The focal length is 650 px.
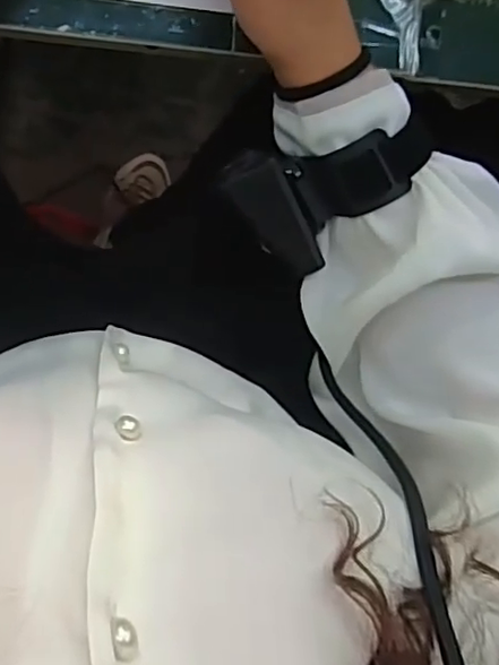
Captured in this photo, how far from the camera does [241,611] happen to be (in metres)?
0.225

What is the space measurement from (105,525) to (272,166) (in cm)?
18.1

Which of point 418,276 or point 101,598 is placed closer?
point 101,598

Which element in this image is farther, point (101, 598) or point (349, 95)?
point (349, 95)

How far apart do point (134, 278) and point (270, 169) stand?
0.161m

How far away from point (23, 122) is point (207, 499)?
0.881m

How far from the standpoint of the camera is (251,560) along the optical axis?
0.234 m

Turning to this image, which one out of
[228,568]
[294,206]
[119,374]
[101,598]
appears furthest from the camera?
[294,206]

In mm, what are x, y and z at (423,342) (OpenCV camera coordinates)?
(84, 1, 356)

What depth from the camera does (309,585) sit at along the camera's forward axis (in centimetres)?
23.2

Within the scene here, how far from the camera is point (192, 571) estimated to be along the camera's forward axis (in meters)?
0.227

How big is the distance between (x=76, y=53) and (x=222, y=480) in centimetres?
87.3

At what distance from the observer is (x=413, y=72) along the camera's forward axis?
364 millimetres

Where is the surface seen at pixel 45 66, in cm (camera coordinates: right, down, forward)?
(-31.7, -41.6, 93.8)

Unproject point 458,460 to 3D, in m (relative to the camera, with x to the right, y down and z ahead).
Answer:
(0.093, 0.054, 0.345)

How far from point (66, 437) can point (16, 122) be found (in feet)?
2.777

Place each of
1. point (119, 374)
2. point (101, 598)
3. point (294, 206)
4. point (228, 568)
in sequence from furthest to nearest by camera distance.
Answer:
point (294, 206) > point (119, 374) > point (228, 568) > point (101, 598)

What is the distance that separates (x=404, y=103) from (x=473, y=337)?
117mm

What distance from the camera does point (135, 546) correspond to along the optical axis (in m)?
0.224

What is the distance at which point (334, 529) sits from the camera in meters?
0.242

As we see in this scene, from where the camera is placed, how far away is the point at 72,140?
38.86 inches

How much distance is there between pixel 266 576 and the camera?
0.232 m

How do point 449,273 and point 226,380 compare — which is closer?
point 449,273
